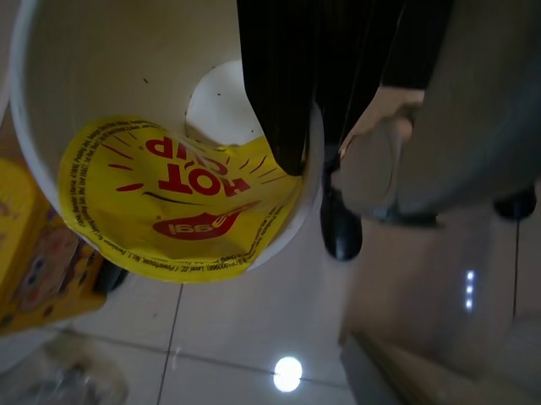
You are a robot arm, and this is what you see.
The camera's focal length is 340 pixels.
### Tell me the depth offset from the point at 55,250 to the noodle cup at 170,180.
-34.6 cm

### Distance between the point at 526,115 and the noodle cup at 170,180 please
13.9 cm

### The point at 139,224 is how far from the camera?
9.0 cm

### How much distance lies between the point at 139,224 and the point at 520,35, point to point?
14.4 cm

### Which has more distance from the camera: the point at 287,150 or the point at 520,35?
the point at 520,35

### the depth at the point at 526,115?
13.1 cm

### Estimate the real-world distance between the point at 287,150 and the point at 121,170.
5.3 cm

